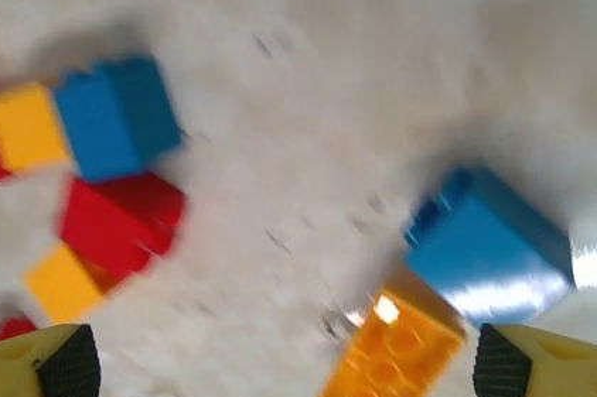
For the blue lego located at (484, 249), is its width over 2 cm? Return a boolean.

true

What's nearer the camera in this picture, the orange lego located at (399, 353) or the blue lego located at (484, 249)?

the blue lego

